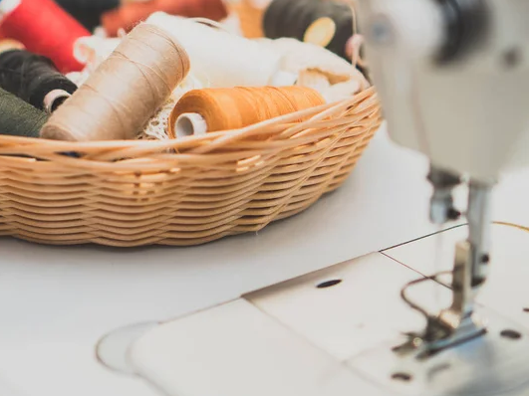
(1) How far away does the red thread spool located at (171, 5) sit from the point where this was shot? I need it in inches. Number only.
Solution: 32.1
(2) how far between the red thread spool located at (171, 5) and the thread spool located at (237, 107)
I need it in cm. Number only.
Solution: 19.8
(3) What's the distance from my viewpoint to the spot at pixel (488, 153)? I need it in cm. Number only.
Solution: 51.2
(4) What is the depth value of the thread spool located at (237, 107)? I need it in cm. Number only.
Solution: 63.2
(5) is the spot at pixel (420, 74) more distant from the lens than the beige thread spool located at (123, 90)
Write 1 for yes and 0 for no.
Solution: 0
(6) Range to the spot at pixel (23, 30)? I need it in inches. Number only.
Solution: 30.8
